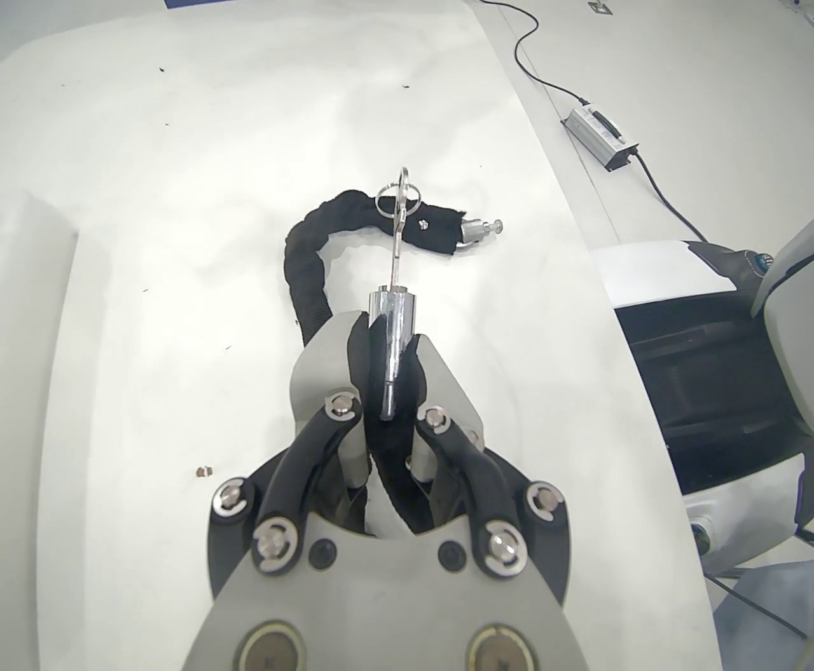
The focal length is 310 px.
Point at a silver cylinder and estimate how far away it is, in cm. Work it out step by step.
Location: (394, 304)
Edge pixels: (392, 287), (392, 418)
Size in the image = 418 - 287 = 131 px
Real size ≈ 4.9 cm
Distance from the camera = focal length * real size / size in the image = 310 * 4.9 / 131 = 11.6 cm
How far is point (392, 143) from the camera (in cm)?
26.7
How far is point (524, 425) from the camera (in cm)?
19.2
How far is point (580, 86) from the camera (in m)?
1.297
